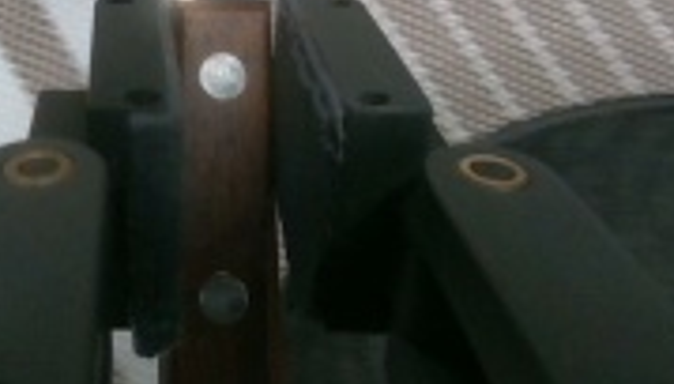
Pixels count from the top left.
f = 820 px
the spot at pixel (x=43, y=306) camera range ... 6.0 cm
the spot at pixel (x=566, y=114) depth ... 15.1 cm
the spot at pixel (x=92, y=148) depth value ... 8.3 cm
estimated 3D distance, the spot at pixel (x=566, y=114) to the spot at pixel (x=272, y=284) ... 7.3 cm
